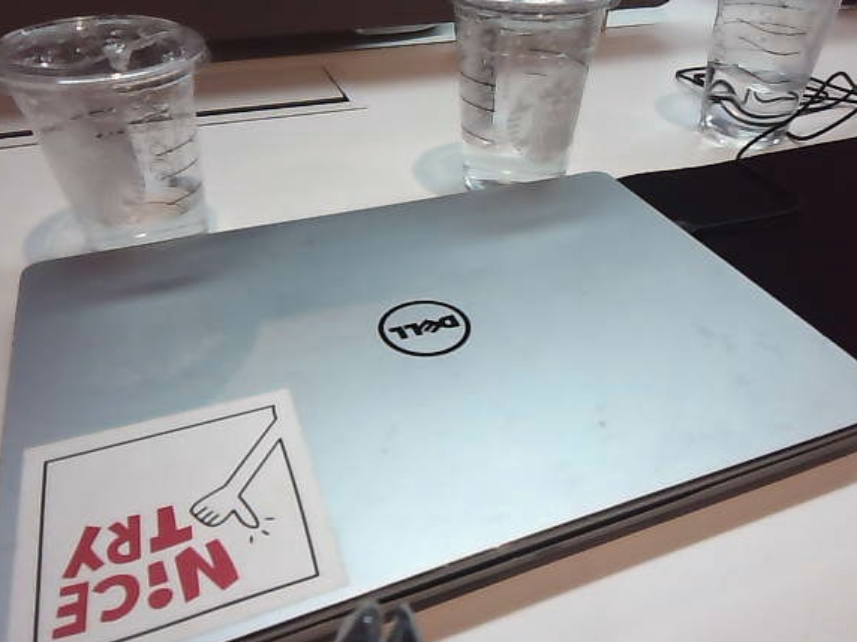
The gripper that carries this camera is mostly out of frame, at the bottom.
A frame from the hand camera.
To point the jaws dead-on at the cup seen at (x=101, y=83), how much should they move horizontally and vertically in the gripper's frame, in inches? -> Left by 5.4in, up by 1.7in.
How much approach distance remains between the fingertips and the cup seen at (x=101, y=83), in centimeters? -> 23.8cm.
